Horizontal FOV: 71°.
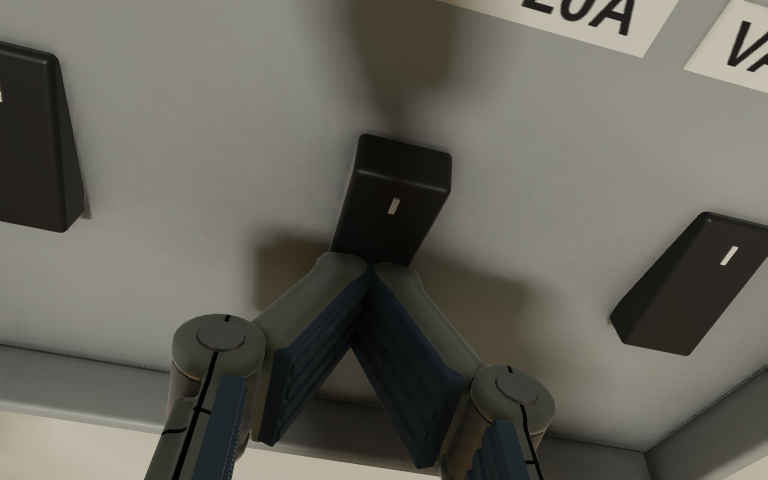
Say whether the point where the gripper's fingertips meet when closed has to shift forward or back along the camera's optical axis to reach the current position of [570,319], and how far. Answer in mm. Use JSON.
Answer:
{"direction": "forward", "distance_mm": 24}

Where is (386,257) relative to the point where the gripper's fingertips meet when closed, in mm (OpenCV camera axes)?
(6, -14, 2)

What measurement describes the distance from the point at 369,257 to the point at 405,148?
31mm

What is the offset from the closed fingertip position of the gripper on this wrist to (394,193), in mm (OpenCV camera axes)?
(8, -27, -19)

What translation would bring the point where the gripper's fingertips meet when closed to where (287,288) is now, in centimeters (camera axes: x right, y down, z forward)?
(-2.1, -0.5, 2.0)

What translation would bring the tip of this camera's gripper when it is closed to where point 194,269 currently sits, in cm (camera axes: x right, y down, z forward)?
(-4.4, -1.0, 1.6)

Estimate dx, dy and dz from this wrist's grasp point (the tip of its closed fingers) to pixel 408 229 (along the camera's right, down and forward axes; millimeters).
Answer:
(11, -20, -8)

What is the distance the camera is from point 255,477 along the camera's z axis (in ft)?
1.134

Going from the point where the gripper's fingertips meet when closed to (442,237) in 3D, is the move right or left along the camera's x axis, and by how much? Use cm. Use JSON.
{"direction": "right", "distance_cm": 2.0}

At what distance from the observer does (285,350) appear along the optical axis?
9.1cm

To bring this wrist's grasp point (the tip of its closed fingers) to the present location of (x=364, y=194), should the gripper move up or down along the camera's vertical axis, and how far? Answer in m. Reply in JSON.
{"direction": "up", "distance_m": 0.027}

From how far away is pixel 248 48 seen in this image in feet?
0.321

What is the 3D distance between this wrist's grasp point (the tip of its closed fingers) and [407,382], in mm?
24

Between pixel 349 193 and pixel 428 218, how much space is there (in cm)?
1.8

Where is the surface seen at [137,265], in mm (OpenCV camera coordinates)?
(-65, 7, 142)

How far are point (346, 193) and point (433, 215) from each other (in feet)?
0.061

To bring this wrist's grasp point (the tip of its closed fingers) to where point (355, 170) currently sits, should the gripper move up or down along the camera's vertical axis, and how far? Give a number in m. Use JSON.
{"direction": "up", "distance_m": 0.031}

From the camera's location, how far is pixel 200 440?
71 millimetres

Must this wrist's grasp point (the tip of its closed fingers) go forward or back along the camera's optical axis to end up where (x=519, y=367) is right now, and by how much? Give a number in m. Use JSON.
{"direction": "forward", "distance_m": 0.042}

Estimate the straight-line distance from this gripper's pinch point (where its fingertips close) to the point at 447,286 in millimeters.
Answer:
28
